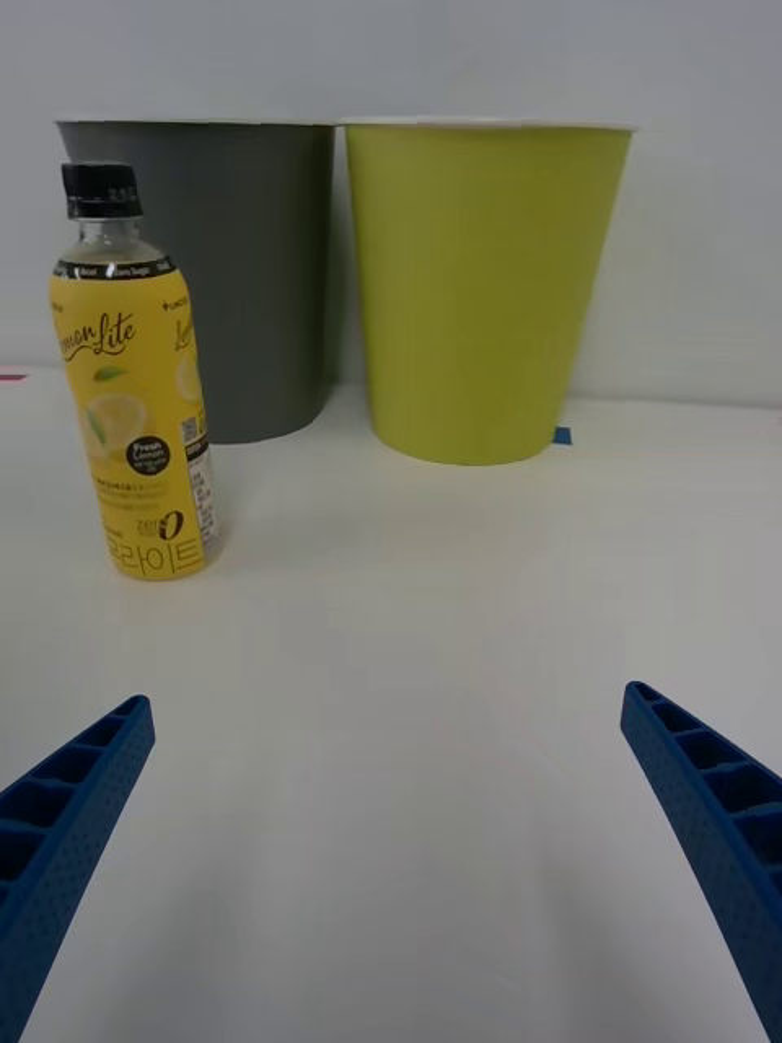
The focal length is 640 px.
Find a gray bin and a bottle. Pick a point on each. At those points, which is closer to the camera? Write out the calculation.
Gray bin: at (243, 277), depth ≈ 45.0 cm
Bottle: at (139, 391), depth ≈ 30.0 cm
Compare the depths: 30.0 < 45.0
Answer: bottle
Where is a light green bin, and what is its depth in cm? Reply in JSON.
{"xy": [479, 294], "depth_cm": 41.9}
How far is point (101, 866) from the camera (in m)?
0.217
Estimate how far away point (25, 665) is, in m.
0.300
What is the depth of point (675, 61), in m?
0.491
